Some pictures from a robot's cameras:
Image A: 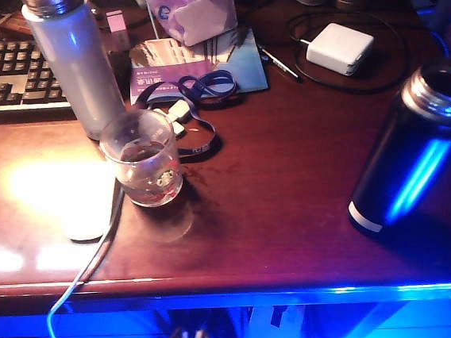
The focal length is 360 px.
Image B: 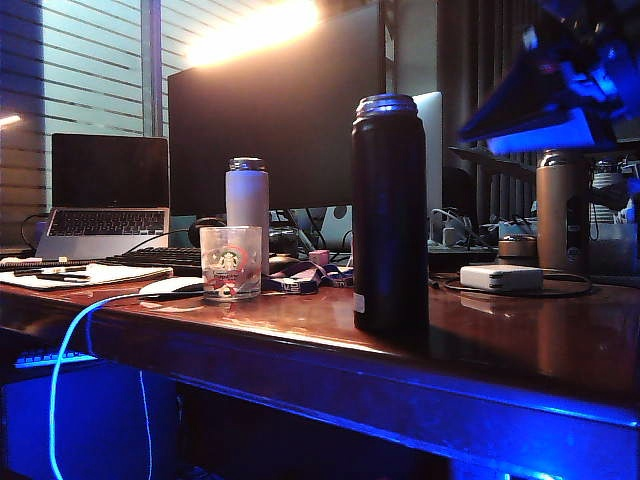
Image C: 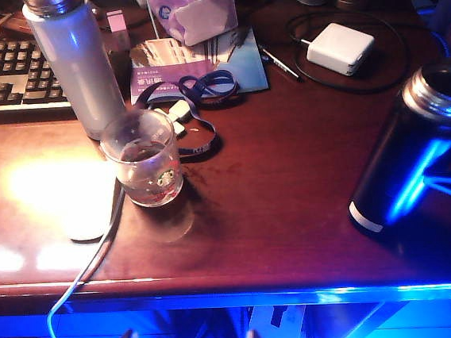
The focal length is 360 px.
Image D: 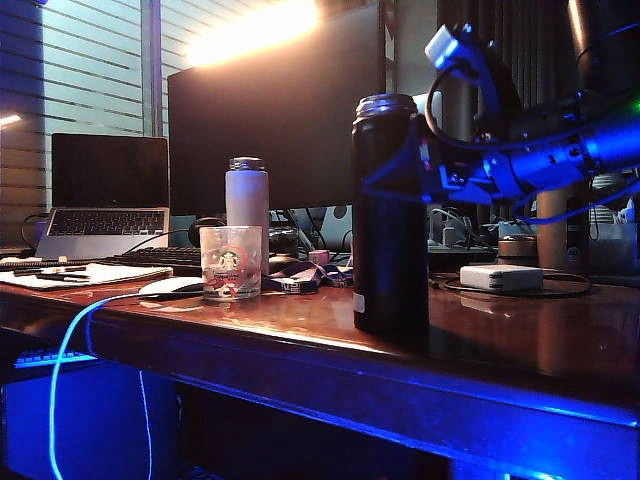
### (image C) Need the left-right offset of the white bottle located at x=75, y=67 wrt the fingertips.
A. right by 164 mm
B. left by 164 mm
B

